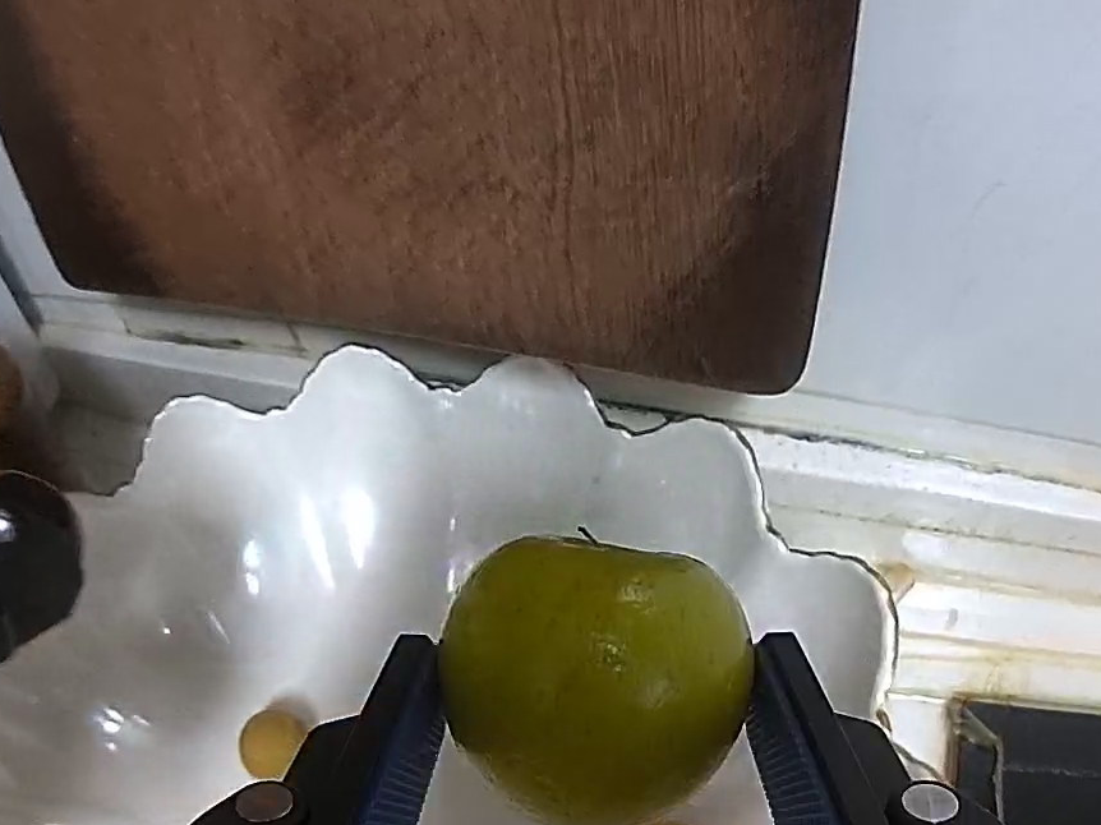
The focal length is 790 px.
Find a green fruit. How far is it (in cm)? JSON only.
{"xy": [594, 669], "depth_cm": 10.0}
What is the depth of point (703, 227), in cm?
16.5
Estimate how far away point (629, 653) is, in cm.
10.1
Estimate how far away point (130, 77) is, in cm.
17.4
